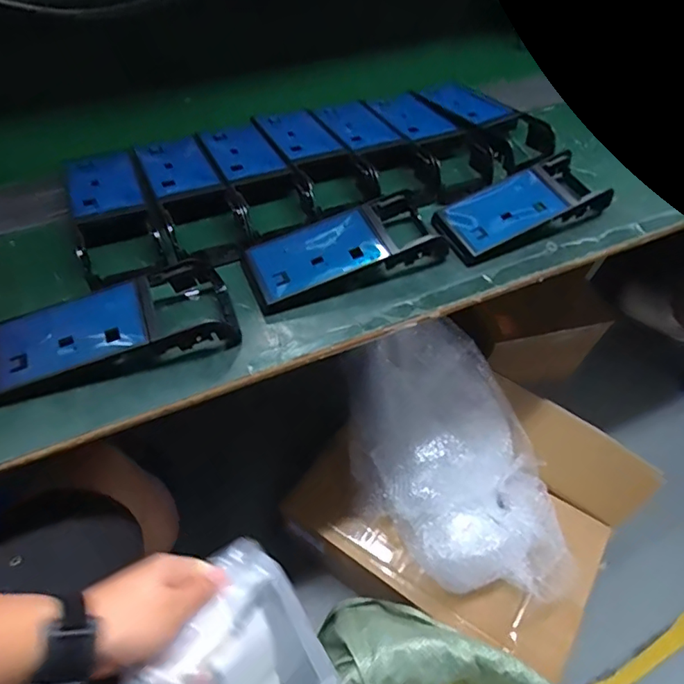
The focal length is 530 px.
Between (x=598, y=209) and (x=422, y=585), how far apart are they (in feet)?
2.10

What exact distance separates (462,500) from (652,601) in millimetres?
587

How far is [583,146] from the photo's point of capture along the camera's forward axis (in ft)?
2.48

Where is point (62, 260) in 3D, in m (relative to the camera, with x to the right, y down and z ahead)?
(-0.291, -0.085, 0.549)

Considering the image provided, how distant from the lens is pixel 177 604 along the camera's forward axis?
0.40 metres

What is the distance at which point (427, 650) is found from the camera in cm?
60.7

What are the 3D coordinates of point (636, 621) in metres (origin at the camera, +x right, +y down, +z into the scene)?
(0.601, 0.570, 1.076)

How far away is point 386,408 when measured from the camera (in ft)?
2.94

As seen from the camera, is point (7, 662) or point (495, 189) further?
point (495, 189)

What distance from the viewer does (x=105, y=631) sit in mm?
364

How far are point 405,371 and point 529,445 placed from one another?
243 millimetres

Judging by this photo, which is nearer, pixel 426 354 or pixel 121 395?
pixel 121 395

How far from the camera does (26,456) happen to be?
1.424 feet

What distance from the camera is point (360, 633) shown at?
24.71 inches

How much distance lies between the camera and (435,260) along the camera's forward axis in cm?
59.3

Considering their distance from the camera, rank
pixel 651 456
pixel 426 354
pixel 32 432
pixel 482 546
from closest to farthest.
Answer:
pixel 32 432 → pixel 482 546 → pixel 426 354 → pixel 651 456

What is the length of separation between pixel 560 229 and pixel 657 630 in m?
0.91

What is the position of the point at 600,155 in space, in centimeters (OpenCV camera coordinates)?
(36.9, -26.7, 75.4)

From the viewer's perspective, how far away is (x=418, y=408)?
90.5 cm

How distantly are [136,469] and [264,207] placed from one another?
0.38 meters

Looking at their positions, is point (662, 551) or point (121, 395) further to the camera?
point (662, 551)

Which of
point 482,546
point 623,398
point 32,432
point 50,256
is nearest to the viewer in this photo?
point 32,432

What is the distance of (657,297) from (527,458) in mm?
999
